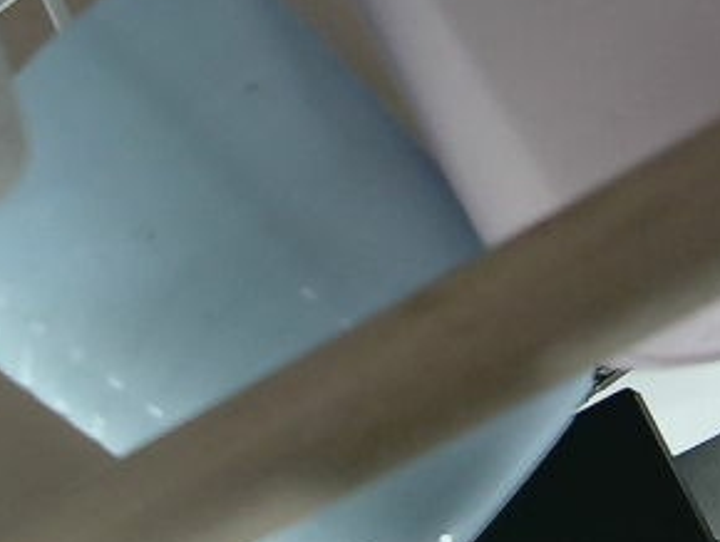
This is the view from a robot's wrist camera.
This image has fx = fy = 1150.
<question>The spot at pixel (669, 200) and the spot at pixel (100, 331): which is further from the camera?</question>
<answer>The spot at pixel (100, 331).</answer>
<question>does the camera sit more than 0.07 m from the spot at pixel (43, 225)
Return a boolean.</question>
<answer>True</answer>
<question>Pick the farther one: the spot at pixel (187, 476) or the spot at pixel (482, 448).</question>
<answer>The spot at pixel (482, 448).</answer>
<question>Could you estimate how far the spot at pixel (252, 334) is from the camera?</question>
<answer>0.146 m.</answer>
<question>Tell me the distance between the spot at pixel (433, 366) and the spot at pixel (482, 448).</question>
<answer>0.053 m.</answer>
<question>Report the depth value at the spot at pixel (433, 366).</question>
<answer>0.097 m.</answer>
